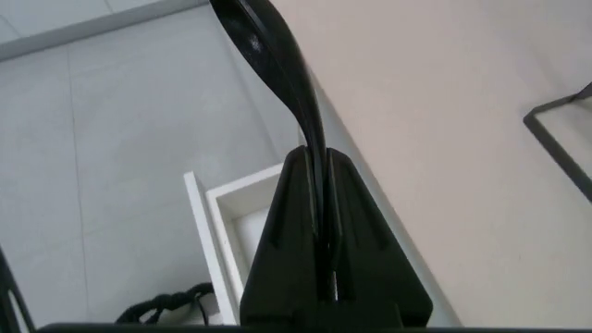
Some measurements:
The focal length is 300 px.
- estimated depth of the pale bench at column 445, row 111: 291 mm.
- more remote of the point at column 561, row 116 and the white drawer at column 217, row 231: The white drawer at column 217, row 231.
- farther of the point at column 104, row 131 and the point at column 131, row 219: The point at column 104, row 131.
